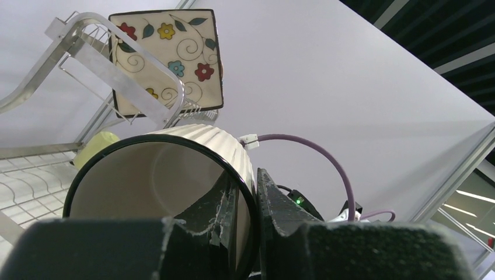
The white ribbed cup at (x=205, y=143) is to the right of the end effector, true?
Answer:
Nope.
